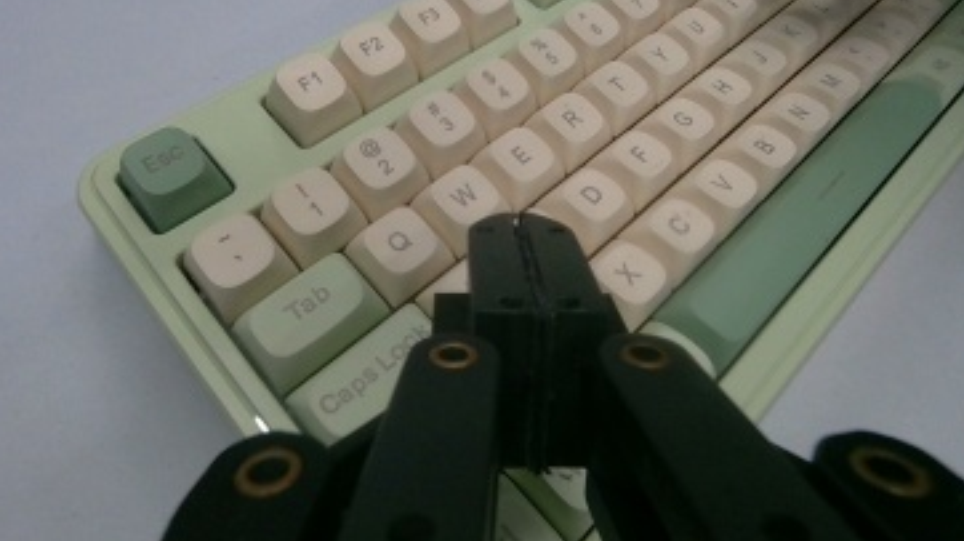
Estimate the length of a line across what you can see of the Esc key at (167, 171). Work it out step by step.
Physical span ≈ 1.9 cm
Edge pixels: (147, 140), (196, 213)
Span in the image = √((196 − 147)² + (213 − 140)²) = 88 px
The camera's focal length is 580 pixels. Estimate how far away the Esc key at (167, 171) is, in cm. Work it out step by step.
Distance = focal length × physical span / span in the image = 580 × 1.9 / 88 = 12.5 cm
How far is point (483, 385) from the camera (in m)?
0.06
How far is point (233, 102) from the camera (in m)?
0.14
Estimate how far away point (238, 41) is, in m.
0.20
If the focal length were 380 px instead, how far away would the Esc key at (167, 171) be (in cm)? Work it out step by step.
Distance = focal length × physical span / span in the image = 380 × 1.9 / 88 = 8.2 cm
